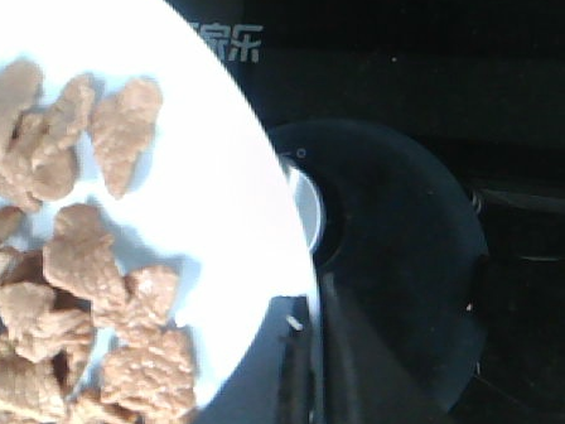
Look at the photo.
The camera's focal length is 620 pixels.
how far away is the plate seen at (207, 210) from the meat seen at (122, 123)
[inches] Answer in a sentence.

The Euclidean distance from the meat seen at (122, 123) to the plate seen at (207, 210) measures 1.0 inches.

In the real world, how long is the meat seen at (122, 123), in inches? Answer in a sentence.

A ruler laid along the meat seen at (122, 123) would read about 0.9 inches.

